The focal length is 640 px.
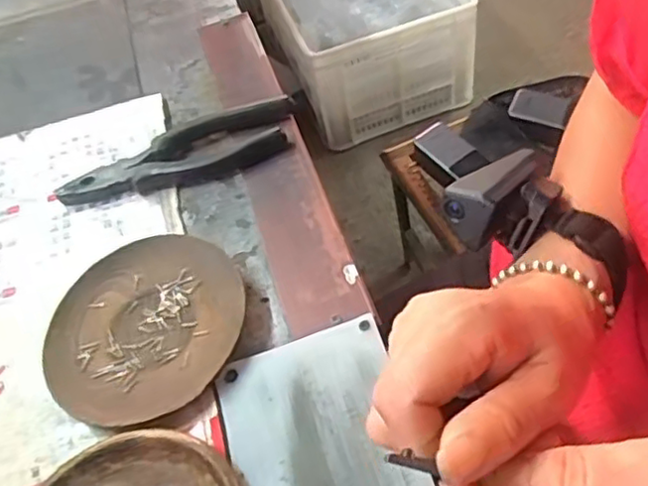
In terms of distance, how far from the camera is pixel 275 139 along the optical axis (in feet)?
1.530

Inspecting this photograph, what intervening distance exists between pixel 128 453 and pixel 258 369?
2.98 inches

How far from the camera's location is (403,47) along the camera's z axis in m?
1.177

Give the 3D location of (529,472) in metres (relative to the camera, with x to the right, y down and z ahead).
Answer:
(0.069, 0.077, 0.217)

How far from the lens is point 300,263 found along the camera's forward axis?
41.5 cm

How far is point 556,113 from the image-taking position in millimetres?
835

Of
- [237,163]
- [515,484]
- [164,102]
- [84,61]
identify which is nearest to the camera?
[515,484]

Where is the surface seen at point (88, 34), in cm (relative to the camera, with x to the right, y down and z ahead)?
(-21.0, -18.9, 59.6)

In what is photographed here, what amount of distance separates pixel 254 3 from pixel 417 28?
1.712 feet

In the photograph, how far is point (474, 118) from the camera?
2.931 feet

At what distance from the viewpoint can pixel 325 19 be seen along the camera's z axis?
3.933 ft

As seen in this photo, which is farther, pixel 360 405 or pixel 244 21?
pixel 244 21

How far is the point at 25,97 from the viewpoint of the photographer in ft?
1.861

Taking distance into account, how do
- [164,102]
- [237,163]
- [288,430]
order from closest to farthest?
[288,430] < [237,163] < [164,102]

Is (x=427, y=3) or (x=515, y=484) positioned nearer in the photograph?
(x=515, y=484)

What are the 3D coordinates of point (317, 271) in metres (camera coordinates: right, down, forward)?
(-0.003, 0.017, 0.408)

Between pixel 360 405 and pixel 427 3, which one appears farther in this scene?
pixel 427 3

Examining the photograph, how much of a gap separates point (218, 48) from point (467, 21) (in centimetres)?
76.5

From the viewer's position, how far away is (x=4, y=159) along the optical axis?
51.5 centimetres

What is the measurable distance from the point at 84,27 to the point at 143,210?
244 millimetres

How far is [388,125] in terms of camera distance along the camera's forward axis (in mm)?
1330

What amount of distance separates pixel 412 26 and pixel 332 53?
0.527ft

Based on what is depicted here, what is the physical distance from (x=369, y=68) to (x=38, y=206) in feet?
2.688
